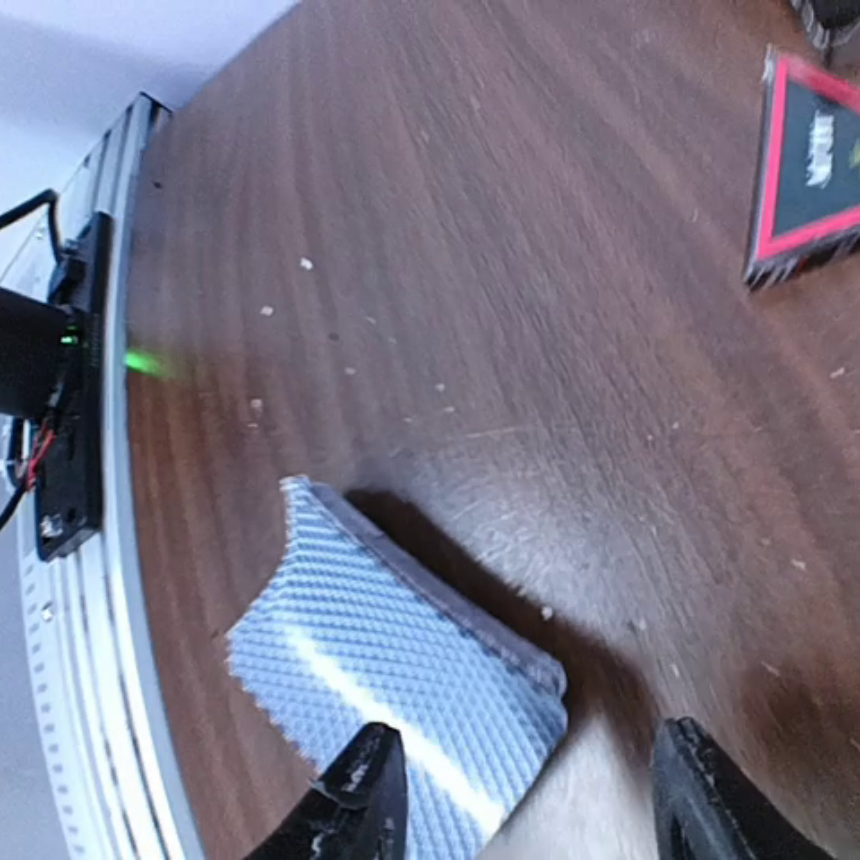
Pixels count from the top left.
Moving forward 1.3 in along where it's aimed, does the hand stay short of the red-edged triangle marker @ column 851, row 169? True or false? True.
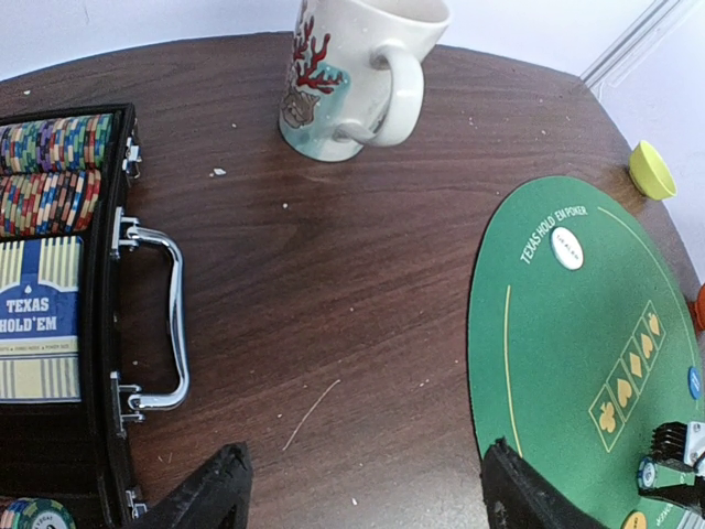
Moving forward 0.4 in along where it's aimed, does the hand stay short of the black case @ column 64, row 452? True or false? True.
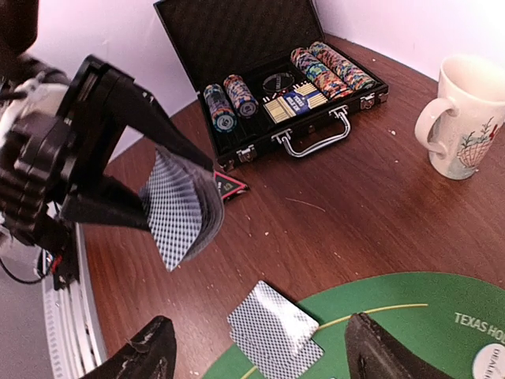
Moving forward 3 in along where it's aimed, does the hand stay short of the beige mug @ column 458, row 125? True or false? True.
